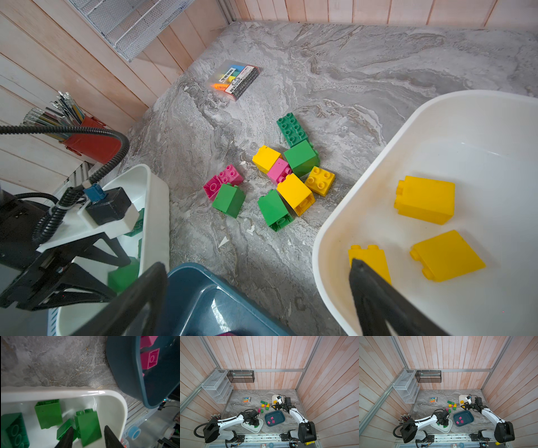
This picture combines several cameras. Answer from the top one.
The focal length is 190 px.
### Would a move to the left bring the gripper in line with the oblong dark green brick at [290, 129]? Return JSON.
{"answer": false}

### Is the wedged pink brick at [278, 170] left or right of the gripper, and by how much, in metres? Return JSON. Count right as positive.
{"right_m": 0.035}

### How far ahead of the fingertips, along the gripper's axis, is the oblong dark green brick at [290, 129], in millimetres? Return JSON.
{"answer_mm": 247}

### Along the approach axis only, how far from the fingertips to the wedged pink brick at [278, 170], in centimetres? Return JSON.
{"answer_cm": 18.1}

